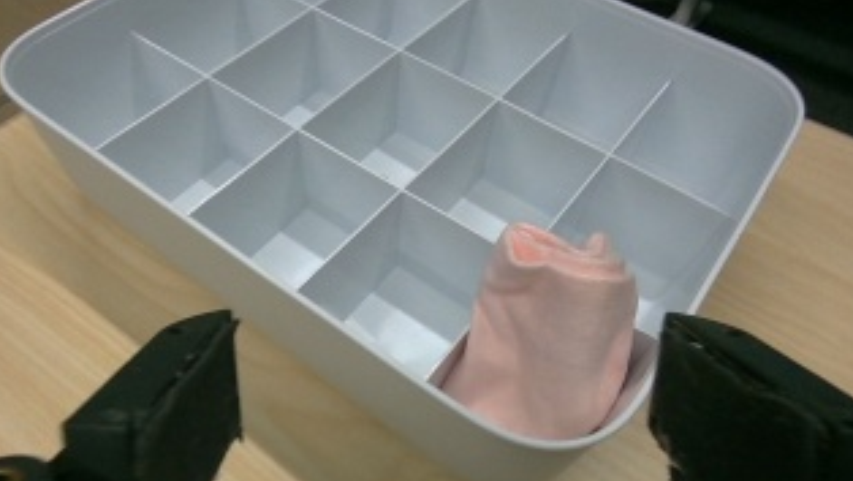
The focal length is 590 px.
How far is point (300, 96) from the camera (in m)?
0.36
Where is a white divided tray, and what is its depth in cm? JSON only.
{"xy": [316, 129], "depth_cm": 28.7}
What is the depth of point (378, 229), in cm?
26.1
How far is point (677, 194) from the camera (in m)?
0.27
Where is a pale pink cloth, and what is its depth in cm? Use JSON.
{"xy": [536, 376], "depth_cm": 20.3}
